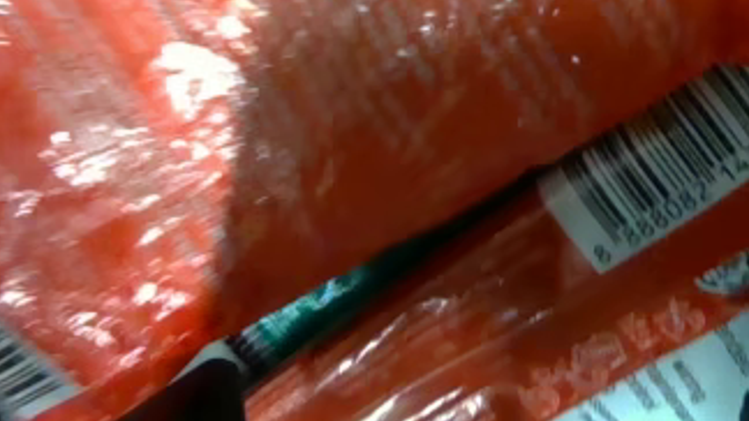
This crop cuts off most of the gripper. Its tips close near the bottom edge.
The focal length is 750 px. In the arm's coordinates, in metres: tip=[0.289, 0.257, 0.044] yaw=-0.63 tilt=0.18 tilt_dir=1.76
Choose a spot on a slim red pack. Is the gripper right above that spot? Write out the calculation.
Slim red pack: pixel (530, 320)
Going straight down, the gripper lands at: (479, 403)
Error right in the picture ~ 0.006 m
Error up in the picture ~ 0.014 m
Picture right, in the arm's axes = (cos(yaw), sin(yaw)) = (cos(-0.63), sin(-0.63)) = (0.808, -0.589)
Picture up, in the arm's axes = (-sin(yaw), cos(yaw)) = (0.589, 0.808)
Move = error right * picture right + error up * picture up = 0.006 * (0.808, -0.589) + 0.014 * (0.589, 0.808) = (0.013, 0.008) m
Goal = tip + move = (0.289, 0.257) + (0.013, 0.008) = (0.302, 0.265) m
Distance to move = sqrt(0.013**2 + 0.008**2) = 0.015 m
Lined up (within 0.02 m)? 0.015 < 0.02, so yes
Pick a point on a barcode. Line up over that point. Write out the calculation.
Barcode: pixel (669, 163)
Going straight down, the gripper lands at: (479, 403)
Error right in the picture ~ 0.020 m
Error up in the picture ~ 0.036 m
Picture right, in the arm's axes = (cos(yaw), sin(yaw)) = (cos(-0.63), sin(-0.63)) = (0.808, -0.589)
Picture up, in the arm's axes = (-sin(yaw), cos(yaw)) = (0.589, 0.808)
Move = error right * picture right + error up * picture up = 0.020 * (0.808, -0.589) + 0.036 * (0.589, 0.808) = (0.037, 0.017) m
Goal = tip + move = (0.289, 0.257) + (0.037, 0.017) = (0.326, 0.274) m
Distance to move = sqrt(0.037**2 + 0.017**2) = 0.041 m
Lined up before moving (within 0.02 m)? 0.041 >= 0.02, so no
